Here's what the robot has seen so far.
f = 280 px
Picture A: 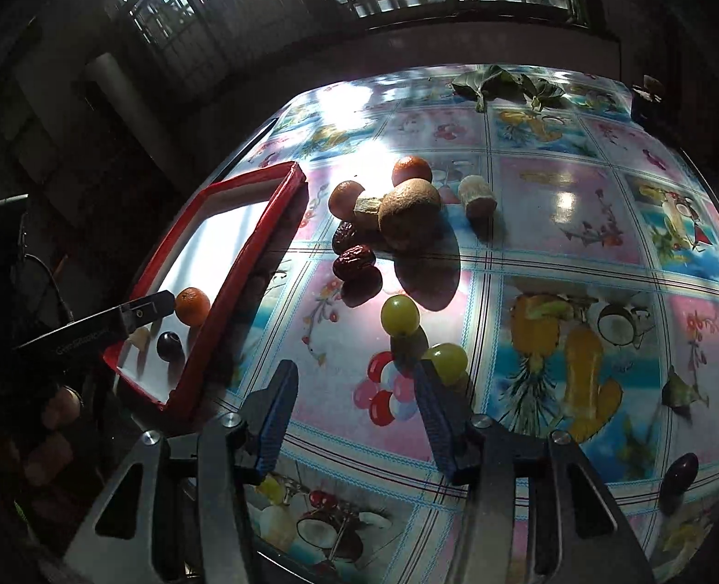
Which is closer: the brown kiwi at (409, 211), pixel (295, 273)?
The brown kiwi at (409, 211).
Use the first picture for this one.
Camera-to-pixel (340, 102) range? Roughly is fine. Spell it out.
Forty-eight centimetres.
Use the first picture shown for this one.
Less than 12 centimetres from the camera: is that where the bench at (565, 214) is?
No.
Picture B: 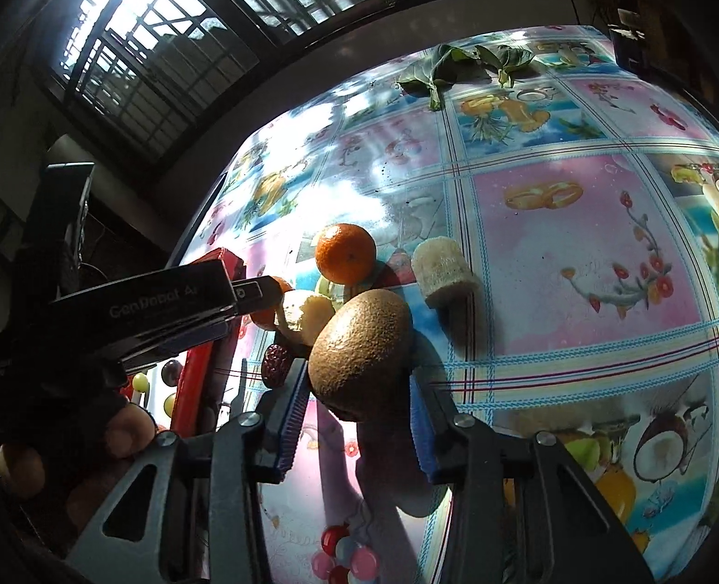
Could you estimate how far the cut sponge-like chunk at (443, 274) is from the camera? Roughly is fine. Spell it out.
Twelve centimetres.
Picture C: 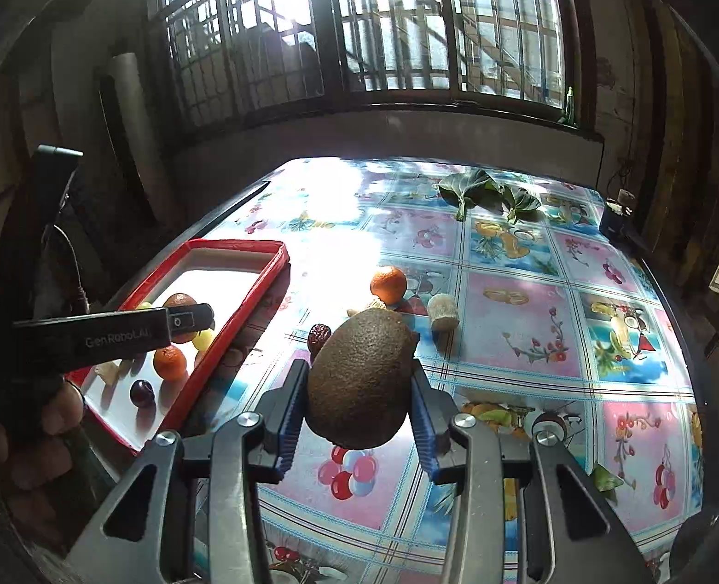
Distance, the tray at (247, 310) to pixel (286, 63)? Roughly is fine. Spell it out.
One hundred seventy-two centimetres.
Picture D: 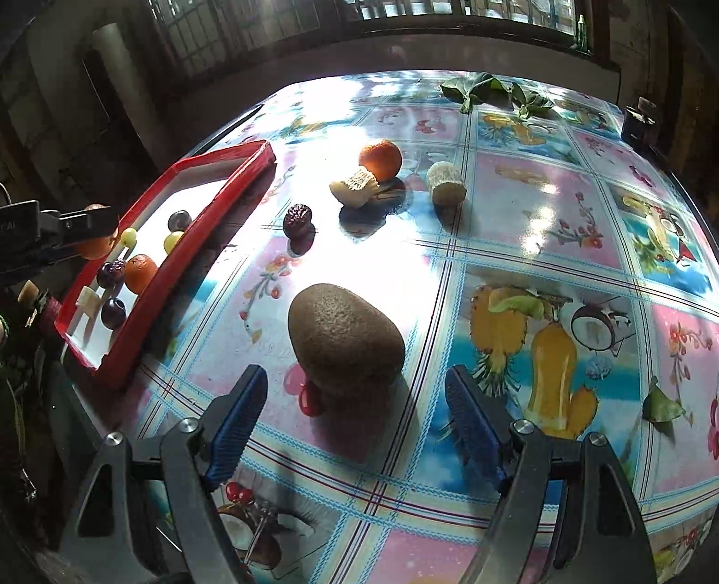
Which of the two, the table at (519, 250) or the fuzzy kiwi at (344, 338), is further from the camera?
The table.
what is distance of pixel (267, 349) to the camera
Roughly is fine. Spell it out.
Sixteen centimetres.
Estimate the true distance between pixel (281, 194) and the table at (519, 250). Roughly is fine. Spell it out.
Twenty-one centimetres.
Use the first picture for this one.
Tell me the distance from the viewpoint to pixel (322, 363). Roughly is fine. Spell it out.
Eighteen centimetres.
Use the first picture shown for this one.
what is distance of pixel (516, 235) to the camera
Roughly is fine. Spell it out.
Nineteen centimetres.
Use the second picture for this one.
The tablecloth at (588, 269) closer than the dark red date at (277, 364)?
Yes.
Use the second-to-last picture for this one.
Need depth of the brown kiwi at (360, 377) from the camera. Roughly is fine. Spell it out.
Ten centimetres.
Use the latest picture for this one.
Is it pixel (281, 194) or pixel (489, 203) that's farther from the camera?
Pixel (281, 194).
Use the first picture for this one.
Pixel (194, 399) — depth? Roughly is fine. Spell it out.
Eighteen centimetres.
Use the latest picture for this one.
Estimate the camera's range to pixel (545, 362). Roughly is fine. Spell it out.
Twelve centimetres.
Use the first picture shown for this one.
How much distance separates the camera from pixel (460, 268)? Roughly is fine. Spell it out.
Nineteen centimetres.
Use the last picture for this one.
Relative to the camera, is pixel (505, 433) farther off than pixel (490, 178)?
No.
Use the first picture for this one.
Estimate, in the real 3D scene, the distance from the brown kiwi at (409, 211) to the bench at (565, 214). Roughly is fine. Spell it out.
Fourteen centimetres.
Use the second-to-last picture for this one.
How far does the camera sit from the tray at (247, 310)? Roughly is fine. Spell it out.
Twenty-eight centimetres.
